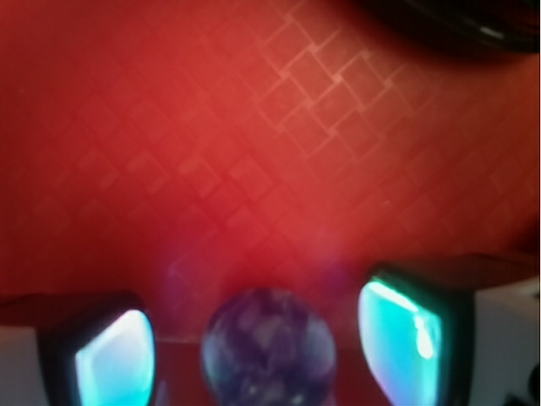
Distance of the surface at column 153, row 331 from the lens (inches)? A rough figure will do. Format: JSON
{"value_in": 3}
How far does the ball at column 269, row 346 lie from the point of view of this shot (inches)? A rough figure will do. Format: JSON
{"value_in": 2}
Find the depth of the surface at column 464, row 70. Measure in inches. A rough figure will do. Format: JSON
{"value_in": 2}
